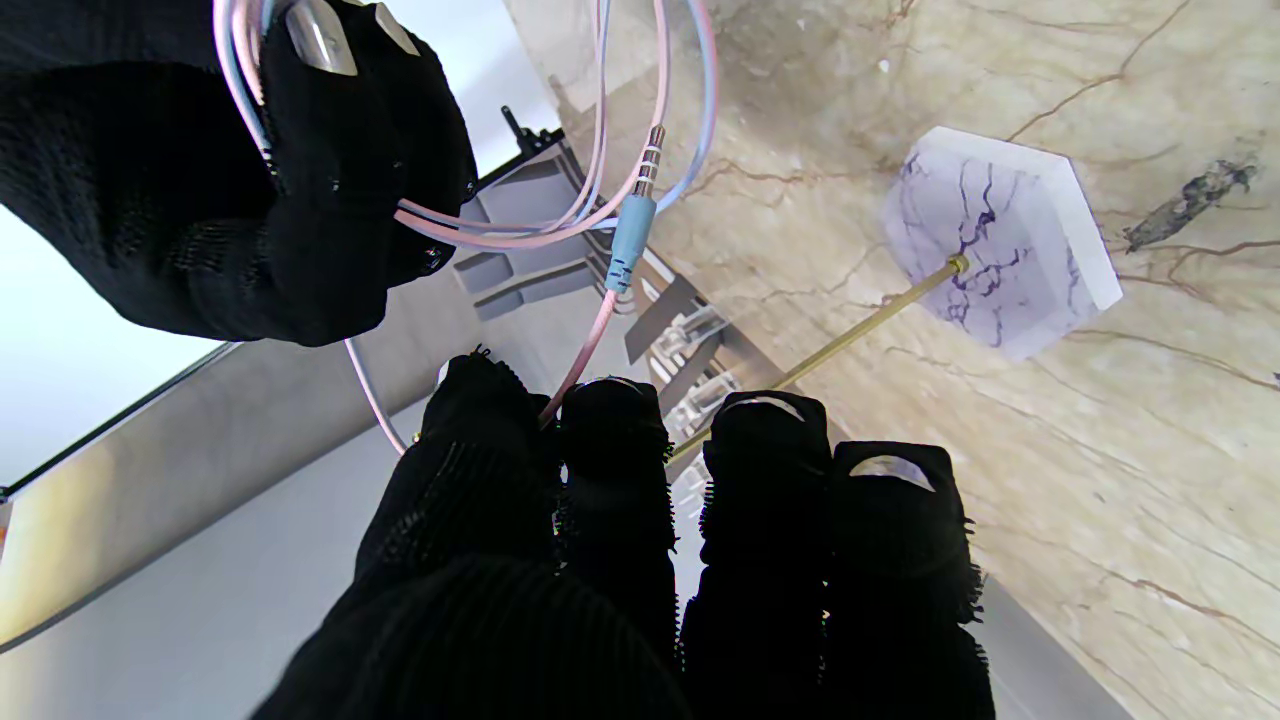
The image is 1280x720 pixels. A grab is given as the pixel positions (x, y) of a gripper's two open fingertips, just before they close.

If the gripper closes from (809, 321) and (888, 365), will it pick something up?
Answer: Yes

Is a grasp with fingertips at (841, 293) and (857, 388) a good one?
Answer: Yes

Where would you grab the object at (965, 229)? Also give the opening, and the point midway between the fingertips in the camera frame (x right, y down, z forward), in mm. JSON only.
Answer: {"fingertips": [[834, 305], [877, 360]], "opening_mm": 27, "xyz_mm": [91, -18, 214]}

